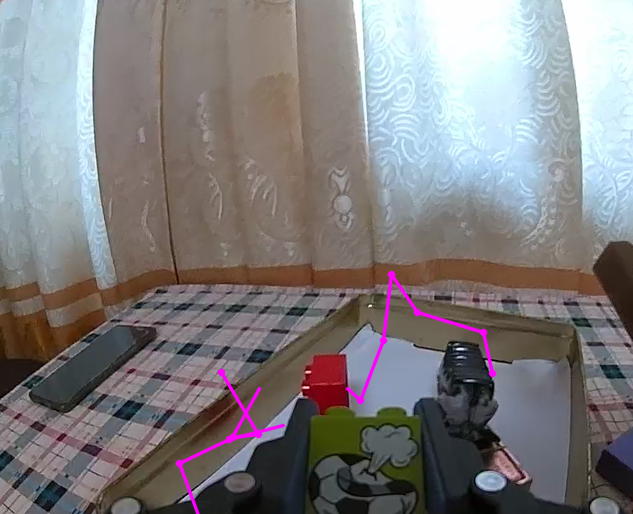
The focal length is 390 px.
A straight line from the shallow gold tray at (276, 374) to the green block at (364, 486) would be 171 mm long.
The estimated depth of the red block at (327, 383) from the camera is 185 mm.
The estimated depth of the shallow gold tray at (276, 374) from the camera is 248 mm.
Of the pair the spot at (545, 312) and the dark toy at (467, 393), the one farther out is the spot at (545, 312).
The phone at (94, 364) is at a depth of 337 mm.
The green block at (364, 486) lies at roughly 83 mm from the camera.
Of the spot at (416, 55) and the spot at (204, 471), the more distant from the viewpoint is the spot at (416, 55).
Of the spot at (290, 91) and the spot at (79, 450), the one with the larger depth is the spot at (290, 91).
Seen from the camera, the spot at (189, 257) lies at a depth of 571 mm.
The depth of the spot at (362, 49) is 403 mm.
